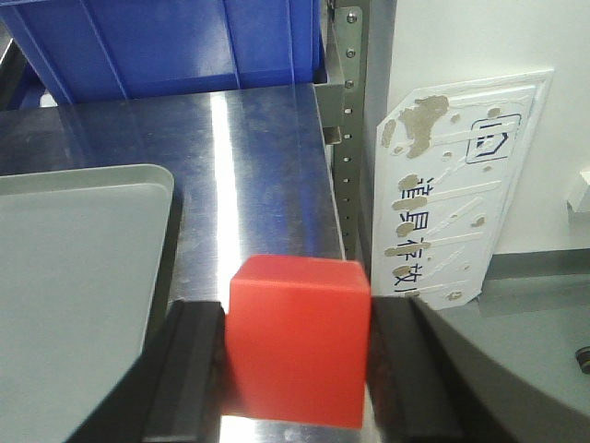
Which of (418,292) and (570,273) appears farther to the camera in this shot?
(570,273)

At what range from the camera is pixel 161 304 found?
324mm

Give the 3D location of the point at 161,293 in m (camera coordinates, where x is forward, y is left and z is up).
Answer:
(0.329, 0.095, -0.063)

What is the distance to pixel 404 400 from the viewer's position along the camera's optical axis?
78mm

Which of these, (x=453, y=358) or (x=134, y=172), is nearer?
(x=453, y=358)

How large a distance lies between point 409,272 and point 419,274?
1.16 inches

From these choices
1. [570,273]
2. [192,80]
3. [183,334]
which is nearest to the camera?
[183,334]

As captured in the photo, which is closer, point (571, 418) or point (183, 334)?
point (571, 418)

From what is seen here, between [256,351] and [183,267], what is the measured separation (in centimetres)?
26.1

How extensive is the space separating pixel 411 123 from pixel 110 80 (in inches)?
19.73

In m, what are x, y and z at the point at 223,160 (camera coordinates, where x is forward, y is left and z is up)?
(0.434, 0.068, 0.044)

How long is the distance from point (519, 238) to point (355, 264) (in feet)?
3.69

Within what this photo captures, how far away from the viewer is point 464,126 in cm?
82.8

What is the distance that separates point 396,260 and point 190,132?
69.8 cm

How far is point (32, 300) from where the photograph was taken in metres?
0.33

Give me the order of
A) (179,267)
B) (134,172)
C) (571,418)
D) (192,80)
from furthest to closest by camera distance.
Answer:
(192,80), (134,172), (179,267), (571,418)

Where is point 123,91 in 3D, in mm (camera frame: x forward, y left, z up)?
(530, 198, 133)

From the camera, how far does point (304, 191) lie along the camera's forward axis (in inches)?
15.52

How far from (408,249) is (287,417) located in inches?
37.74

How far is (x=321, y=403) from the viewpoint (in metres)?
0.10

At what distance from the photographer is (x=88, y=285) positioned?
33.6cm

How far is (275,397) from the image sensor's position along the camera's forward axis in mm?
99

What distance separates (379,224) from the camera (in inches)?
37.77
